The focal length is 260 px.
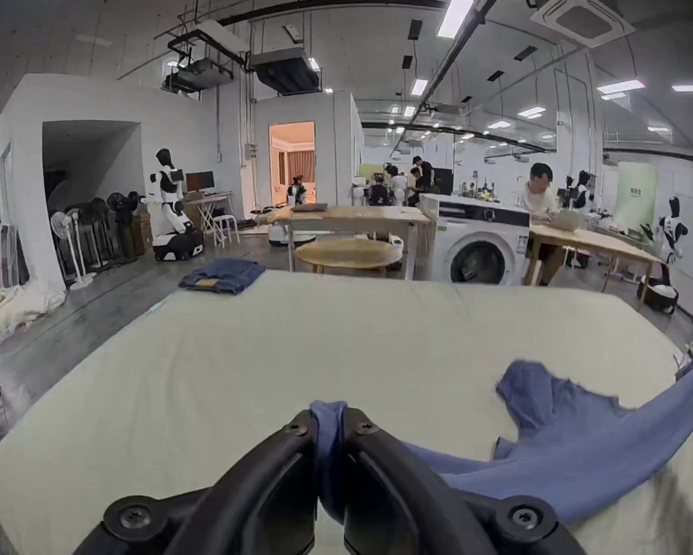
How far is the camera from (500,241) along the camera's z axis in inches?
52.52

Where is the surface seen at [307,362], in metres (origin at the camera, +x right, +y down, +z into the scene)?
(-0.078, 0.171, 0.507)

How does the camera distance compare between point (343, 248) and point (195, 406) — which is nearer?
point (195, 406)

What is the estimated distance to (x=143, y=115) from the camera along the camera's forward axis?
310.4 centimetres

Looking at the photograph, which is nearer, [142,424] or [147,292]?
[142,424]

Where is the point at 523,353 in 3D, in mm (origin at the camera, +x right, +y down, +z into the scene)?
(436, 175, 535)

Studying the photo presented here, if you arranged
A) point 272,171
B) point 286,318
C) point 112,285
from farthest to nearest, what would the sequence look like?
1. point 272,171
2. point 112,285
3. point 286,318

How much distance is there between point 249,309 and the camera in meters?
0.710

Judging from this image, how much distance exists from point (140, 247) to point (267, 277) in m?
4.067

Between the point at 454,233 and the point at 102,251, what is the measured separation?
5173mm

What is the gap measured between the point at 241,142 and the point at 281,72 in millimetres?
1823

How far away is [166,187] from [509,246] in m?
3.704

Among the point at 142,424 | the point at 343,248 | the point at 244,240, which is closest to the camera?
the point at 142,424

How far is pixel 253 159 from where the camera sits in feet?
18.725

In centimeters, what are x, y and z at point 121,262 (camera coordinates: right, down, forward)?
(-347.1, -29.4, 308.7)

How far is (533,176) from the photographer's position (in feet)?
5.950

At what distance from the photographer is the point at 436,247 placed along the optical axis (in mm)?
1391

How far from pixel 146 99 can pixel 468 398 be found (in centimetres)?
569.2

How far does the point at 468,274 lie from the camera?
1462 millimetres

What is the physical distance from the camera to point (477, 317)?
2.338 ft

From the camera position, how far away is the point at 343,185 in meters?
6.038

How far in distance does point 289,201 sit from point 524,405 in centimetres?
339.3

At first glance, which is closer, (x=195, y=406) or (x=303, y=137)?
(x=195, y=406)
